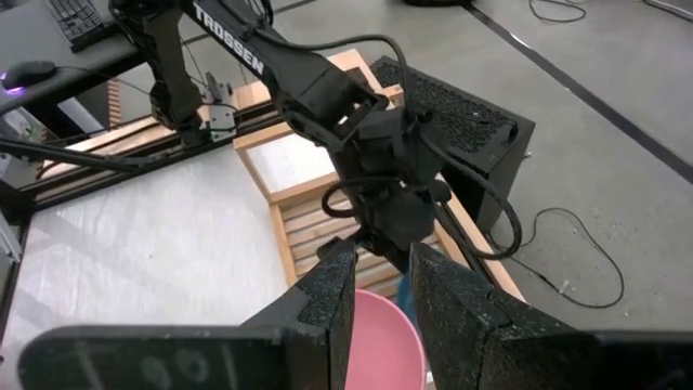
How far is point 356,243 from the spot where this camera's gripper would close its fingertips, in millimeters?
328

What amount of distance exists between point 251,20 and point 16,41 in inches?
46.22

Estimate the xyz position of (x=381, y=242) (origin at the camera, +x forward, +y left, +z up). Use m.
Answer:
(0.427, -0.037, -0.054)

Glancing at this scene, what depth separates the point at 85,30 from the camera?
98.6 centimetres

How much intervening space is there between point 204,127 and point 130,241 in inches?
10.50

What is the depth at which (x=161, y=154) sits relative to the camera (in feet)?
2.46

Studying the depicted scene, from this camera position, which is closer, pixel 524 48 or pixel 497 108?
pixel 497 108

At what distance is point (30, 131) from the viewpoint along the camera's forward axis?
1717 mm

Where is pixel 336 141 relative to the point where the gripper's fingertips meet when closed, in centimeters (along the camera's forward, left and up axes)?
(25.1, 2.6, 7.6)

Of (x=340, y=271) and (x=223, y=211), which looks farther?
(x=223, y=211)

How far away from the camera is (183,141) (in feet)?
2.42

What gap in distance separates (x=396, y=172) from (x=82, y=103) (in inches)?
75.44

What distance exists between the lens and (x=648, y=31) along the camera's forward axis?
7.241 feet

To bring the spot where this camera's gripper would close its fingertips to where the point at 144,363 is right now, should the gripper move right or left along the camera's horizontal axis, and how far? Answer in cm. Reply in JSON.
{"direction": "left", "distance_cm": 3.1}

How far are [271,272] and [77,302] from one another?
33.7 centimetres

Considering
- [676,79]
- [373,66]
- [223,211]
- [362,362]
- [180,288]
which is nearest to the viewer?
[362,362]

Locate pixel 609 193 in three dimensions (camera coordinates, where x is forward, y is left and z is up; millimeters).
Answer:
(1528, -1131, 18)

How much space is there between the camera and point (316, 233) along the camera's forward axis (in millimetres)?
585

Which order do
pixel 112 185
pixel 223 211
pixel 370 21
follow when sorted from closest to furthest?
1. pixel 223 211
2. pixel 112 185
3. pixel 370 21

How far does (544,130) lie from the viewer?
5.900 feet

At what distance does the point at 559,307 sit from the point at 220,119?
128.3 cm

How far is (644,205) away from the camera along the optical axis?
58.01 inches

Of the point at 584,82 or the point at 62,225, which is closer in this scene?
the point at 62,225

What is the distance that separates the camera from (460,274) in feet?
0.27

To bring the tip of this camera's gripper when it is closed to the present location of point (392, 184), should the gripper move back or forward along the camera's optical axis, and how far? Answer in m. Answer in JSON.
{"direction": "forward", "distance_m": 0.282}

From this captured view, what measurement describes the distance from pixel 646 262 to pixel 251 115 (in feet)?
4.98

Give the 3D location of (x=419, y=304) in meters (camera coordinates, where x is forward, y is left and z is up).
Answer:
(0.093, -0.018, -0.028)
